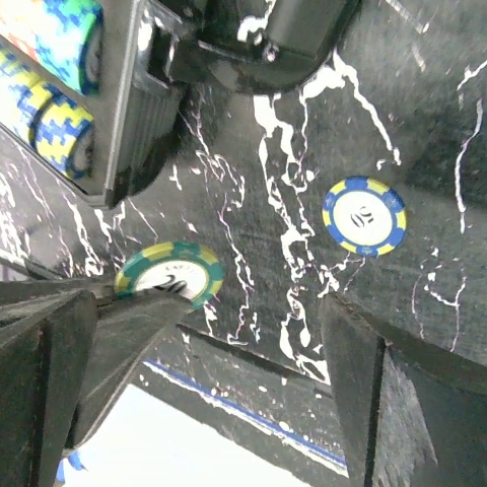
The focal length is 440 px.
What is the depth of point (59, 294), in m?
0.162
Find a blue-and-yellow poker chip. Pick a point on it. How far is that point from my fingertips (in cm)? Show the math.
Where the fingertips would meet: at (205, 300), depth ≈ 14.9 cm
Blue-and-yellow poker chip: at (363, 207), depth ≈ 20.0 cm
Forward = object depth - fingertip depth = 20.0 - 14.9 = 5.1 cm
Right of the fingertips ≈ 6.9 cm
Down from the fingertips ≈ -3.6 cm
Total distance = sqrt(forward^2 + right^2 + down^2) = sqrt(5.1^2 + 6.9^2 + (-3.6)^2) = 9.3 cm
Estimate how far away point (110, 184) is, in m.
0.221
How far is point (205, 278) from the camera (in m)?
0.163
